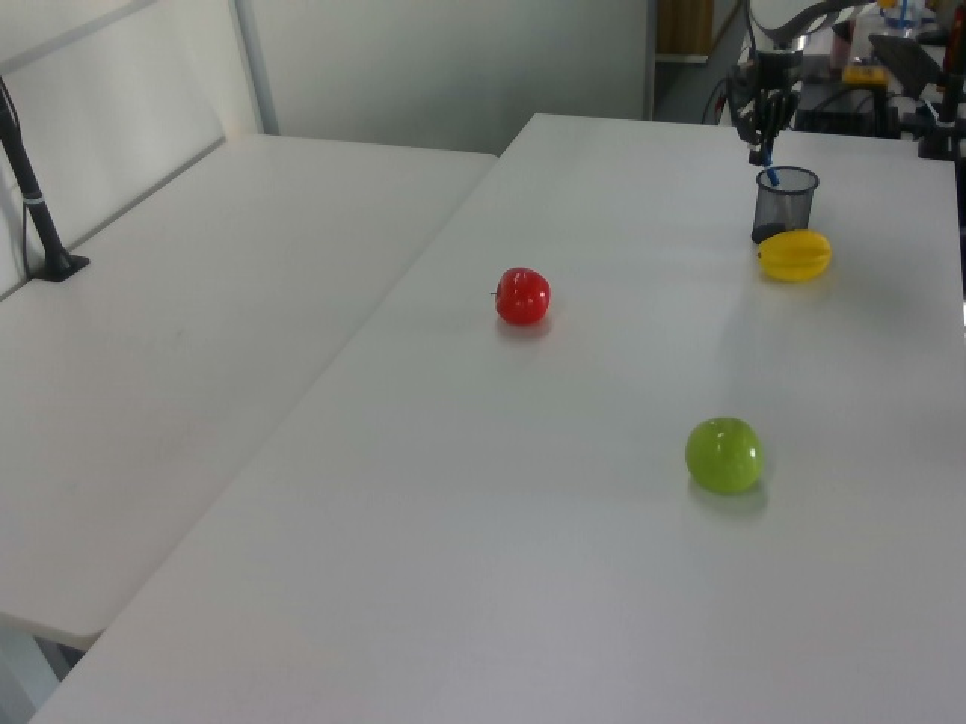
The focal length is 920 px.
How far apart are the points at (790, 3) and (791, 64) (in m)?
0.19
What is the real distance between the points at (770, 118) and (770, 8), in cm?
24.6
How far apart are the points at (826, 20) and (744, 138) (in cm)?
25.0
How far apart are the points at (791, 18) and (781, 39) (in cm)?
4.1
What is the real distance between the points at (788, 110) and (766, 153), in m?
0.07
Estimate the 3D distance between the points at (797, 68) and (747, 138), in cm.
11.7
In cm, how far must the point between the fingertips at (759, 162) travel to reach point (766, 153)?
1.6
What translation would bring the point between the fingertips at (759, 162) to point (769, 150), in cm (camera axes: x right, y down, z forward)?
1.0, -1.6, -1.2
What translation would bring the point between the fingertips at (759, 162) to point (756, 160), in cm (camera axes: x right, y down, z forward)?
-1.0, 0.2, -2.0
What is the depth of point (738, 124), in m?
1.34
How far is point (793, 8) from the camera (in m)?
1.10
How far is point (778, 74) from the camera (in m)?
1.29
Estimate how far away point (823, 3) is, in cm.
107.6
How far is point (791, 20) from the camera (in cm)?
111.4
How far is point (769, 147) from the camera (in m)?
1.40
